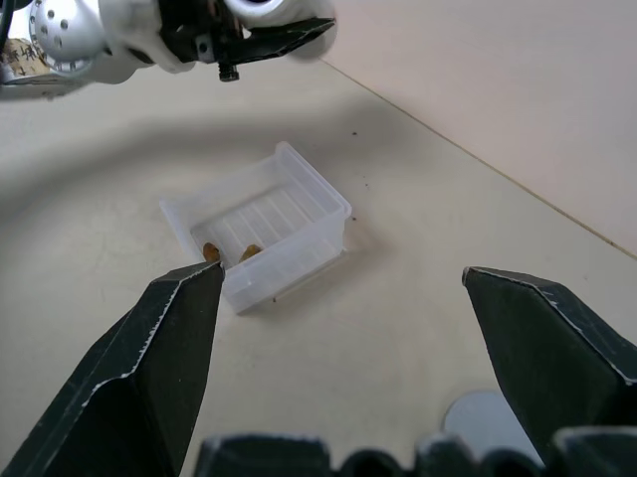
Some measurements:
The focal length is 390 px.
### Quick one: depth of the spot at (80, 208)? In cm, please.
Roughly 32.2 cm.

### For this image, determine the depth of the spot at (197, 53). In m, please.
Around 0.250 m.

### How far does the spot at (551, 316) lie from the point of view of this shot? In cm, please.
Maybe 7.0 cm.

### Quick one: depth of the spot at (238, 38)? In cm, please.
Estimated at 25.8 cm.

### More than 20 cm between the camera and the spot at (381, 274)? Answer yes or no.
yes

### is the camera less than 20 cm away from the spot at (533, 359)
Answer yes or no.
yes

